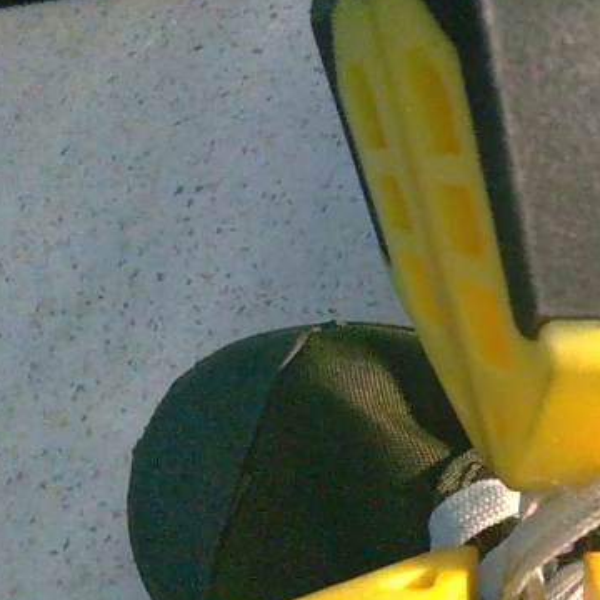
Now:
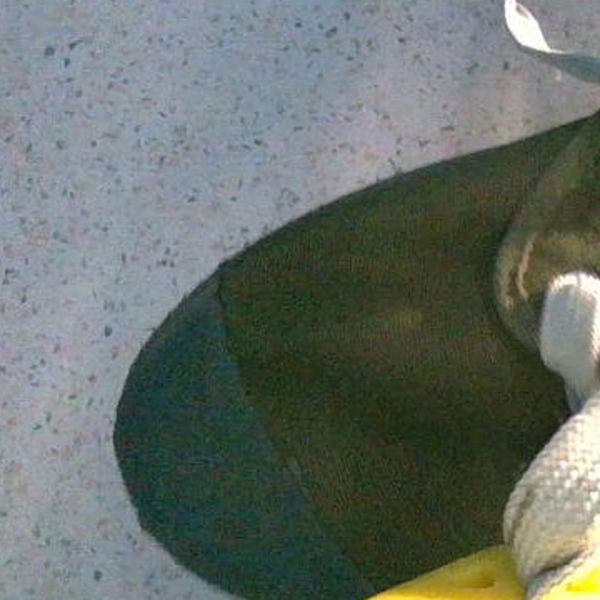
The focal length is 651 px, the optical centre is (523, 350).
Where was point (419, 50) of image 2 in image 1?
hidden
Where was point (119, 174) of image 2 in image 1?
[201, 315]
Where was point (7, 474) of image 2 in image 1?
[11, 595]
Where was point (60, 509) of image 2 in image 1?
out of view
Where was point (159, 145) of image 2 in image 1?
[243, 295]
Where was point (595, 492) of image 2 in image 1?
moved
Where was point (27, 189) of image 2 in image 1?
[120, 312]
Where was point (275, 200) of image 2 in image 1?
hidden
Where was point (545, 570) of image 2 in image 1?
on the gripper
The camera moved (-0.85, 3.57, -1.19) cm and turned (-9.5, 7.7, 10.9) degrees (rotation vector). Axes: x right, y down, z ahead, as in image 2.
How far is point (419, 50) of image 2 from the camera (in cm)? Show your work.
In image 1: hidden, so can't triangulate
Depth ≈ 21.1 cm
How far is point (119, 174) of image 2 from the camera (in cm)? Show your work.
In image 1: (201, 315)
Lens distortion: small
Corrected for the turn = (201, 315) rotated by (9.5, -7.7, -10.9) degrees = (66, 275)
Disparity in y = 275 - 174 = 101 px
Pixels from centre = 275 - 350 = -75 px
Depth = (focal length · move down - pixels from centre · move ahead) / disparity = (651 · 3.57 - (-75) · (-1.19)) / 101 = (2324.07 - 89.25) / 101 = 2234.82 / 101 = 22.1 cm
